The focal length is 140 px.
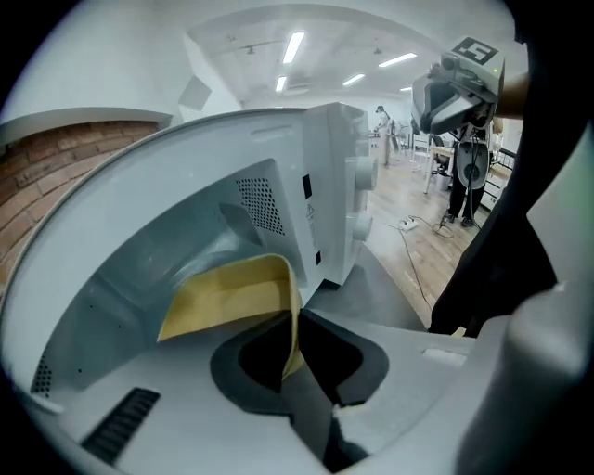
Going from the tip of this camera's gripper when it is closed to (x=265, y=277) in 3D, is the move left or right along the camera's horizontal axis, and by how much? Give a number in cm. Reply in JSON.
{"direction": "left", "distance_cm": 4.2}

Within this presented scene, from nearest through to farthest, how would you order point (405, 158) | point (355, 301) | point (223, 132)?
point (223, 132) → point (355, 301) → point (405, 158)

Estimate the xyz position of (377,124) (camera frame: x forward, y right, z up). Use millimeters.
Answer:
(3070, 2345, 3278)

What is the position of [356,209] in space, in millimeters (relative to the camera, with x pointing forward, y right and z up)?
(163, 75, 35)

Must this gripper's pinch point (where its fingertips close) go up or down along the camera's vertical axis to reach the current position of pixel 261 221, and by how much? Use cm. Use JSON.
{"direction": "up", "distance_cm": 7.2}

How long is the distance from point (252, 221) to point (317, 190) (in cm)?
9.1

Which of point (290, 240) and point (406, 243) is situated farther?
point (406, 243)

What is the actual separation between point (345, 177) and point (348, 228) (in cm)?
6.2

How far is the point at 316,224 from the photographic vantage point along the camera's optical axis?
0.521 ft

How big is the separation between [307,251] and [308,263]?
0.02 metres

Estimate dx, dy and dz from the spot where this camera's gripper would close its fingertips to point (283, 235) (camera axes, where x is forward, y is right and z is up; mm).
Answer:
(39, -22, 56)

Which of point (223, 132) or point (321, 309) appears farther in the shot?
point (321, 309)

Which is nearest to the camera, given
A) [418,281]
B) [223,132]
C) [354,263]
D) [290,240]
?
[223,132]

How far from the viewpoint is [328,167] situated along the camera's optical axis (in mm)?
115

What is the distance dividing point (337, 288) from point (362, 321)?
7.2 centimetres

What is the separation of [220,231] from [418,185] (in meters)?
3.19

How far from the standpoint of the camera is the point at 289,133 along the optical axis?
0.09 meters

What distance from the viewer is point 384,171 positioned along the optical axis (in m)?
2.86

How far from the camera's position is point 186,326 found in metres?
0.14

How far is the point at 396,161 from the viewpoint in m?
3.35

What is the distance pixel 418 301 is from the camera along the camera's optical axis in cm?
76.5

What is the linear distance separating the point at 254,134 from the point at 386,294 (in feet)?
0.92

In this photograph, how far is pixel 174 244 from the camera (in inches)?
10.00

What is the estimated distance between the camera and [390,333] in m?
0.16

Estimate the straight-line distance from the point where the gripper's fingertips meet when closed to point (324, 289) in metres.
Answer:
0.15

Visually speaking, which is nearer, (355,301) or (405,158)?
(355,301)

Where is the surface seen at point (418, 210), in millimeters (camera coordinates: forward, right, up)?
(1523, 1643, 369)
